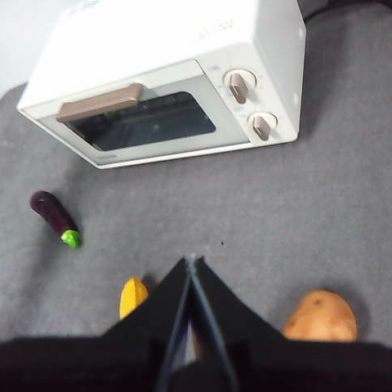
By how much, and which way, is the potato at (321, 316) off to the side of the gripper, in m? Just about 0.122m to the right.
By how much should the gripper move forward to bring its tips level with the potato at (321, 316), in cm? 17.1cm more.
